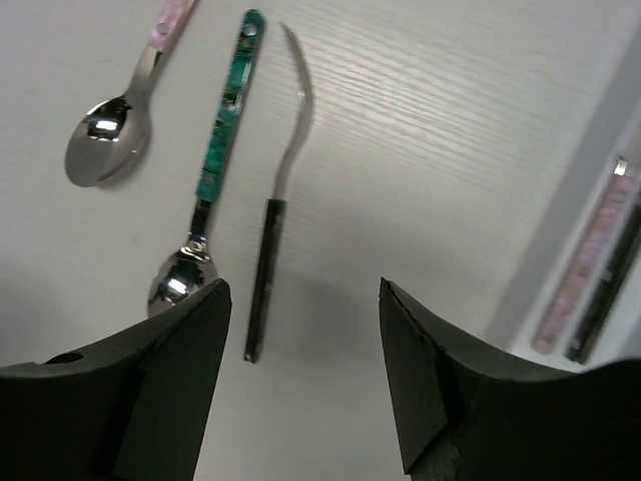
Is it the pink-handled utensil seen at 593,266 or the dark-handled fork seen at 265,271 that's closer to the gripper fingers?
A: the dark-handled fork B: the pink-handled utensil
-> A: the dark-handled fork
Is it the teal-handled spoon seen at 225,130 or the white tray seen at 576,215 that's closer to the gripper fingers?
A: the white tray B: the teal-handled spoon
-> B: the teal-handled spoon
How much approach distance remains between the fingertips and the pink-handled spoon seen at 110,130?
A: 0.067 m B: 0.219 m C: 0.121 m D: 0.037 m
-> C: 0.121 m
How far sideways must you move the gripper to be aligned with the pink-handled spoon seen at 110,130?
A: left by 0.122 m B: right by 0.122 m
-> A: left by 0.122 m
